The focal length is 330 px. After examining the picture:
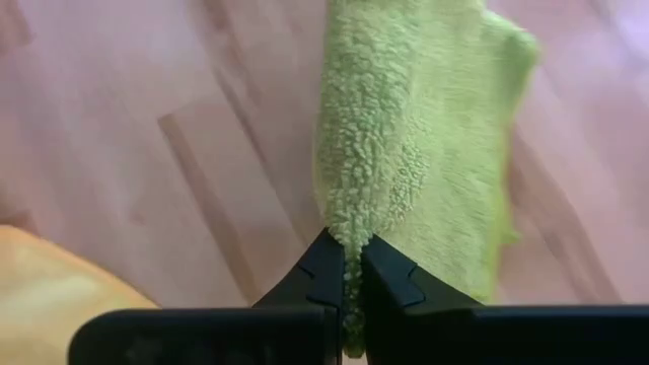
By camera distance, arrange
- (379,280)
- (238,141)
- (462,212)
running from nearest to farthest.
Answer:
(379,280)
(462,212)
(238,141)

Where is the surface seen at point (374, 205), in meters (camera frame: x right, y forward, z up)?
(0.015, 0.093, -0.007)

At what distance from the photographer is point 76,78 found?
196 millimetres

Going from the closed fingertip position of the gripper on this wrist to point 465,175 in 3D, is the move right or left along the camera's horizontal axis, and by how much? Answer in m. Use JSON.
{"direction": "right", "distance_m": 0.065}

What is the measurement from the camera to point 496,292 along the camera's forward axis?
184 millimetres

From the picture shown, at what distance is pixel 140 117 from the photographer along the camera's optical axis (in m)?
0.193

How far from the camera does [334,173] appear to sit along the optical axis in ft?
0.312

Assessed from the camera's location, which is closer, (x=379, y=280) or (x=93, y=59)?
(x=379, y=280)

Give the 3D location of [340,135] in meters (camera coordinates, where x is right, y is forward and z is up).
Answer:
(0.005, 0.097, 0.014)

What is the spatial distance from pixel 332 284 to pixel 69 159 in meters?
0.198

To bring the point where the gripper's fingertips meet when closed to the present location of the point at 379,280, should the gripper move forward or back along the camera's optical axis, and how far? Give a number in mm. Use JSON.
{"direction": "back", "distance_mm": 36}

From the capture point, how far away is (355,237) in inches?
3.74

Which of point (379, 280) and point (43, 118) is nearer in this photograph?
point (379, 280)

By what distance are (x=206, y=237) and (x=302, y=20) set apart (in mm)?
141

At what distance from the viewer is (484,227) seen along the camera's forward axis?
173mm

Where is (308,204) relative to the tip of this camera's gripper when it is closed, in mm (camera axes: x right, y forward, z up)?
(-18, 79, 6)

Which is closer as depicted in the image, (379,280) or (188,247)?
(379,280)

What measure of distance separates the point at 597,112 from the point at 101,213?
298 mm

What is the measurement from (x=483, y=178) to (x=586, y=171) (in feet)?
0.234

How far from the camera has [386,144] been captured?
0.096 m

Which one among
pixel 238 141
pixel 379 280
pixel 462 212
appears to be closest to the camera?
pixel 379 280

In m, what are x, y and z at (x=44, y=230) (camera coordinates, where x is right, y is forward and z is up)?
(-0.159, 0.186, -0.028)

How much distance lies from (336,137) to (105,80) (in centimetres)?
17.3

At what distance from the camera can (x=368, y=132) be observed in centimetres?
9.6

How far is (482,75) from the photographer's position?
0.582ft

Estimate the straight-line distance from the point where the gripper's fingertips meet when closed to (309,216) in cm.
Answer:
8.1

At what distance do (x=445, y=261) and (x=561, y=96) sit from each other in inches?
4.99
